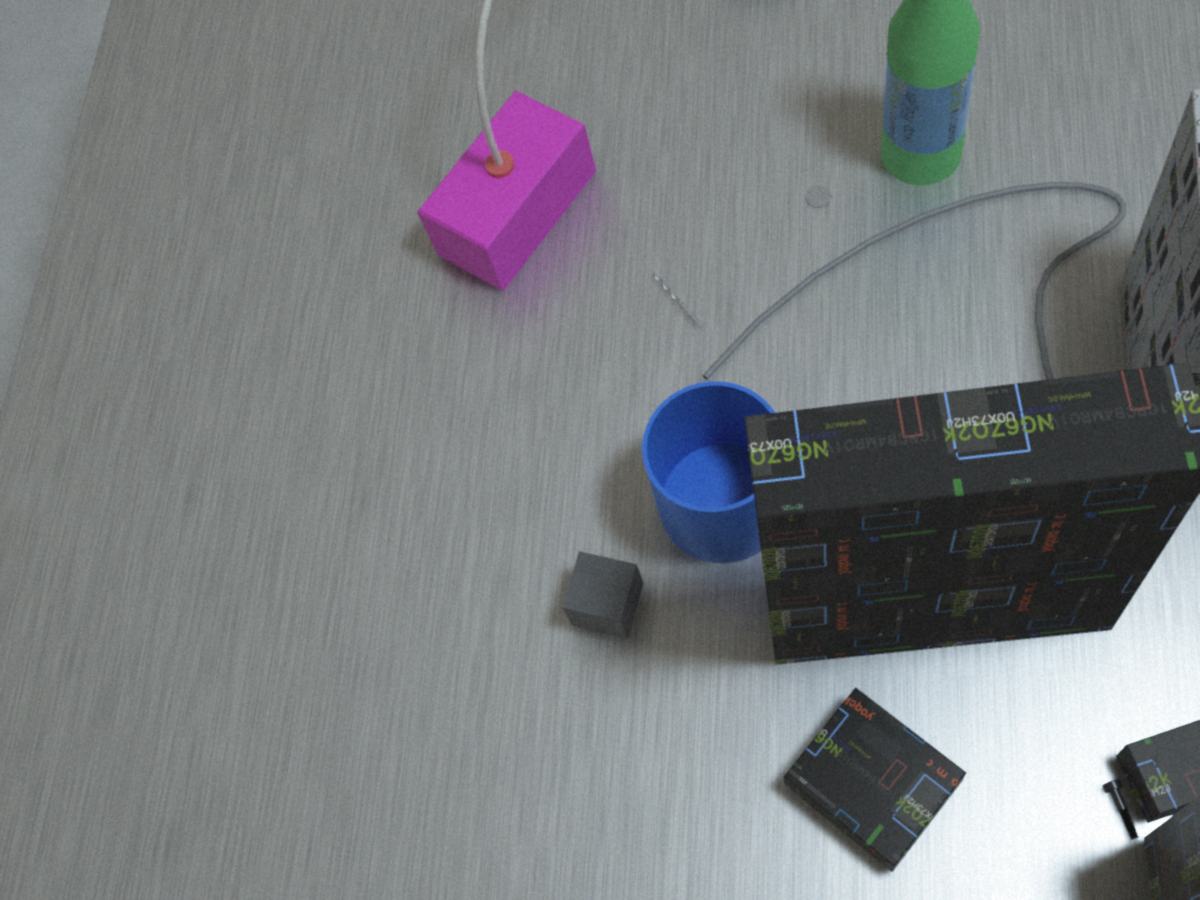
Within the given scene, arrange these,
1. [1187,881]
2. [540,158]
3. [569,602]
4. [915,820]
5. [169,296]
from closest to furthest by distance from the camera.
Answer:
1. [1187,881]
2. [915,820]
3. [569,602]
4. [540,158]
5. [169,296]

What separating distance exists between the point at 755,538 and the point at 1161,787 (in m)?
0.286

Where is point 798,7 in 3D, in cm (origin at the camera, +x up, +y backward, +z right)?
(35.6, -114.3, 16.0)

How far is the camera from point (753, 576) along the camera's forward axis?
95.8 centimetres

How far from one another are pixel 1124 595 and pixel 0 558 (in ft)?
2.565

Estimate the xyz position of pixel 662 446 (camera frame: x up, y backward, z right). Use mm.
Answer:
(2, -948, 42)

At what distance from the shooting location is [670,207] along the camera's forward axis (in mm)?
1085

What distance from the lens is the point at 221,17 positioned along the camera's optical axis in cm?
122.9

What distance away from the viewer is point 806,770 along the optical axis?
2.866 feet

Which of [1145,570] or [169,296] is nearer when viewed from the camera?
[1145,570]

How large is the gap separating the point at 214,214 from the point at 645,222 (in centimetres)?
35.2

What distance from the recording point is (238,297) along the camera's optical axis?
43.70 inches

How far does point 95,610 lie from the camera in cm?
102.0

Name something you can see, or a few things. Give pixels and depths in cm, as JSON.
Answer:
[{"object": "box", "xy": [874, 778], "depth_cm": 86.6}, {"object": "block", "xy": [603, 594], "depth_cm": 92.6}]

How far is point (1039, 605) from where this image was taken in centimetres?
84.8

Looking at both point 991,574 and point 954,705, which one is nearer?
point 991,574

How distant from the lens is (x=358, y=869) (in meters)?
0.918

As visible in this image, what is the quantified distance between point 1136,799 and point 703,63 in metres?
0.636
